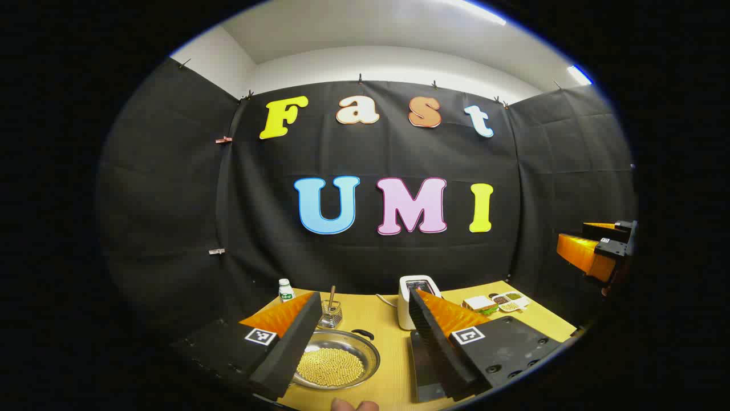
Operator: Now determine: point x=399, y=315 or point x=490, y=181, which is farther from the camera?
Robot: point x=490, y=181
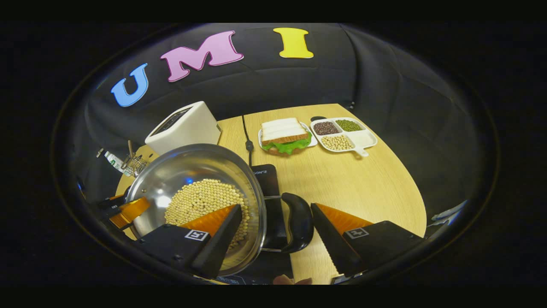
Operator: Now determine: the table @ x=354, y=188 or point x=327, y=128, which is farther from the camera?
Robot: point x=327, y=128
